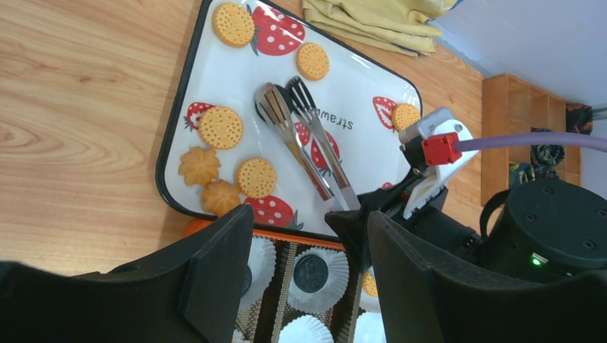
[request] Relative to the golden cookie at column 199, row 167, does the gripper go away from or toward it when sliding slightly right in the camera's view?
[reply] away from
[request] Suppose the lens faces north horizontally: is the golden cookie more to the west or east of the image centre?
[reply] west
